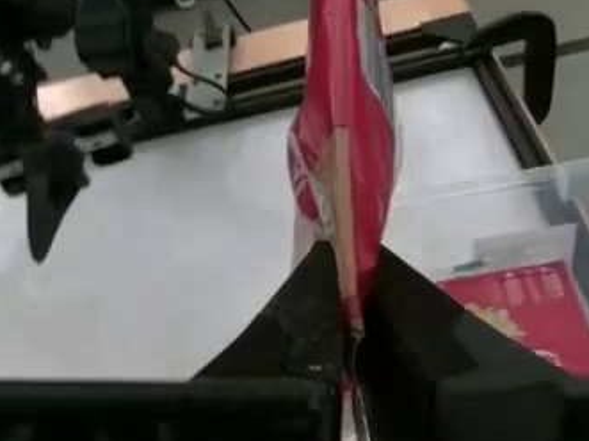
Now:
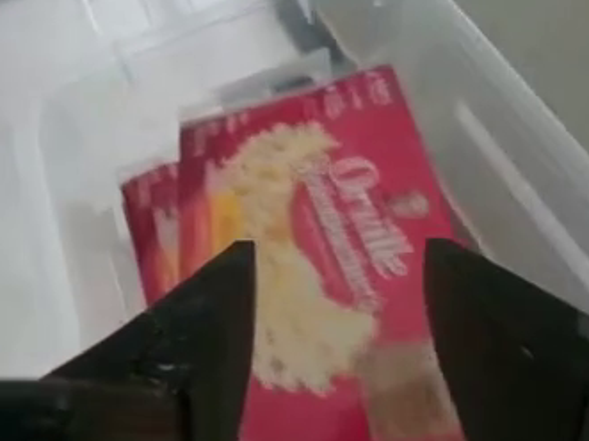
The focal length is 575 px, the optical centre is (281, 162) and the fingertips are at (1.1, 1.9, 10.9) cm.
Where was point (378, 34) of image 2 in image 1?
out of view
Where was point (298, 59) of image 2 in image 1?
[546, 229]
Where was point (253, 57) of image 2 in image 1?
[507, 220]
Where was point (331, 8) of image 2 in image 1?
[586, 194]
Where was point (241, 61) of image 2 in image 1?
[495, 221]
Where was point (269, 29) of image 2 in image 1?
[524, 201]
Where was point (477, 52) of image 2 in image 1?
out of view
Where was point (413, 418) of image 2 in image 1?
out of view
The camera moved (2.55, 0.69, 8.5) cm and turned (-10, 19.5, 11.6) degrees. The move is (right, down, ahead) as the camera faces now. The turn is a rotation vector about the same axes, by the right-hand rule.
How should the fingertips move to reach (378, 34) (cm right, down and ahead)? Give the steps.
In image 1: out of view, so can't triangulate
Depth ≈ 26.4 cm
Right of the camera = (x - centre x) · depth / focal length = (378 - 281) · 26.4 / 575 = 4.5 cm
Down from the camera = (y - centre y) · depth / focal length = (34 - 162) · 26.4 / 575 = -5.9 cm
From the fingertips = (right, down, depth) - fingertips = (4.5, -5.9, 26.4) - (1.1, 1.9, 10.9) = (3.4, -7.8, 15.5) cm
Would the fingertips close on that exact spot? no
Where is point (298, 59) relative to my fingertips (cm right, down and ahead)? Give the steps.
In image 1: (546, 229)
Lens distortion: small
With the camera's turn undone = (546, 229) rotated by (10, -19.5, -11.6) degrees = (332, 96)
Parallax in y = 96 - 59 = 37 px
Pixels from centre = 96 - 162 = -66 px
Depth = (focal length · move down - pixels from centre · move ahead) / parallax = (575 · 0.69 - (-66) · 8.5) / 37 = (396.75 - (-561)) / 37 = 957.75 / 37 = 25.9 cm
Right of the camera = (x - centre x) · depth / focal length = (298 - 281) · 25.9 / 575 = 0.8 cm
Down from the camera = (y - centre y) · depth / focal length = (59 - 162) · 25.9 / 575 = -4.6 cm
From the fingertips = (right, down, depth) - fingertips = (0.8, -4.6, 25.9) - (1.1, 1.9, 10.9) = (-0.3, -6.5, 15.0) cm
Would the fingertips close on that exact spot? no
